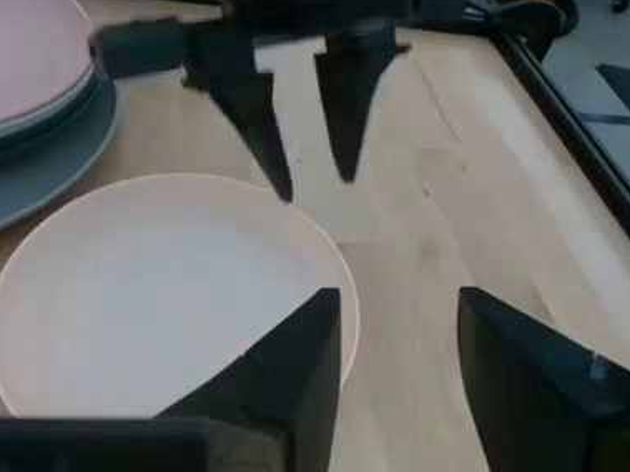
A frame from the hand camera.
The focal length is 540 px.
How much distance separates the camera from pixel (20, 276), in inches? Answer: 11.0 inches
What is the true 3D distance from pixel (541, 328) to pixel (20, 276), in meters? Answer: 0.268 meters
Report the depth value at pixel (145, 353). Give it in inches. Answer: 10.5 inches
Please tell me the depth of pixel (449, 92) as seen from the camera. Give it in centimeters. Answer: 48.0 centimeters
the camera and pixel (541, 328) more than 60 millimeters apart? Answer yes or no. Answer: Yes
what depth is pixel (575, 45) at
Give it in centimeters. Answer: 243.5 centimeters
